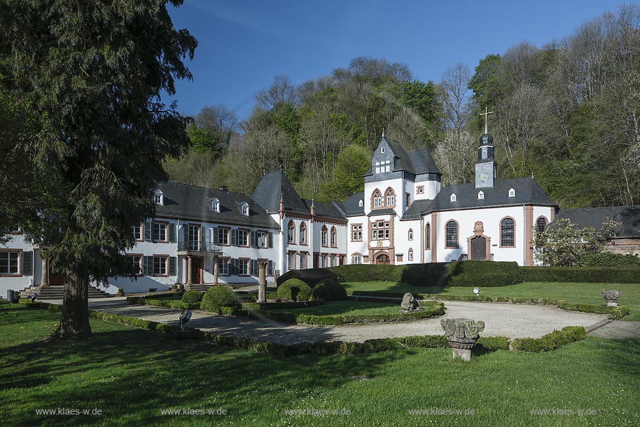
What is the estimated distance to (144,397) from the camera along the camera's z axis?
704 centimetres

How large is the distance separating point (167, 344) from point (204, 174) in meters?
60.3

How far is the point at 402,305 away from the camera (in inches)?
736

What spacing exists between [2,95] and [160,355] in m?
6.28

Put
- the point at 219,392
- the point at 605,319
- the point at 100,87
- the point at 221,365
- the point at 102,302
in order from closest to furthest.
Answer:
the point at 219,392
the point at 221,365
the point at 100,87
the point at 605,319
the point at 102,302

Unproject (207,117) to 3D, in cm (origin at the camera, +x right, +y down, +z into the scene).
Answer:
(-1943, -1647, 7856)

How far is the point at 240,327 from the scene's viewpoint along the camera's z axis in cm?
1506

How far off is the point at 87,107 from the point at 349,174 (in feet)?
168

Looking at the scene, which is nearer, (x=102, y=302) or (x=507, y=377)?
(x=507, y=377)

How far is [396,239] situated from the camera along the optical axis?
1986 inches

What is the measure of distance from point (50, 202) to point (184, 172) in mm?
62907

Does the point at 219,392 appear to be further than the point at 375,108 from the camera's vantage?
No

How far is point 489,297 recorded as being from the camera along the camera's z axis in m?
24.3

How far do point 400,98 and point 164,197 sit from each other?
46296 mm

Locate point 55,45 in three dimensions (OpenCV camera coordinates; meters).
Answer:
(-6.63, -4.20, 11.43)

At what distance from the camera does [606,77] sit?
170 feet

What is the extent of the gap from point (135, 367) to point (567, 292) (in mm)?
26975

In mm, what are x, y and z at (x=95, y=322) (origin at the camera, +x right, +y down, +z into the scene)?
(-7785, 3800, 15852)

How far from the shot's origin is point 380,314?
16.4 metres

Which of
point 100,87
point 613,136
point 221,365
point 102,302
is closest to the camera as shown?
point 221,365

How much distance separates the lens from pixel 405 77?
257 ft

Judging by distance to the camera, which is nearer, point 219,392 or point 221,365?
point 219,392

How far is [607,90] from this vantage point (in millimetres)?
47000
